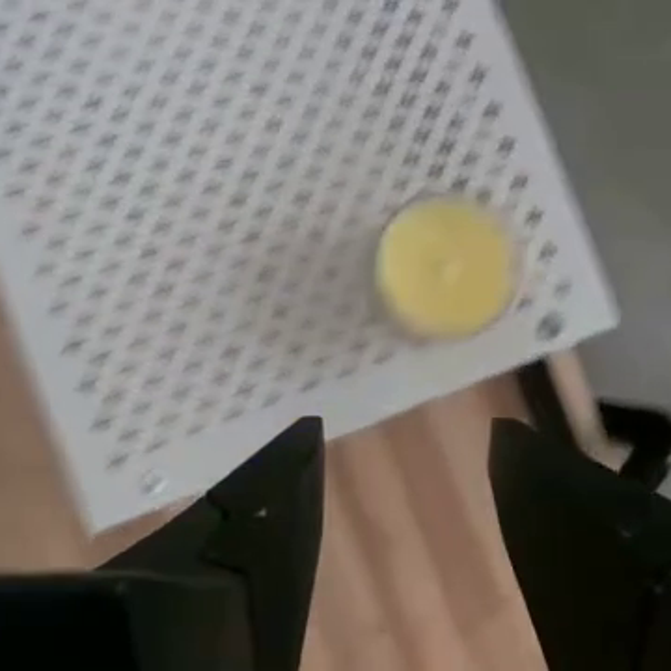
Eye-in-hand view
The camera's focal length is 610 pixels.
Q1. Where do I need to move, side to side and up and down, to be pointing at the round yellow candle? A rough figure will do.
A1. That's 2 centimetres to the right and 1 centimetre up.

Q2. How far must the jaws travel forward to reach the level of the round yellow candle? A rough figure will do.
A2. Still 11 centimetres.

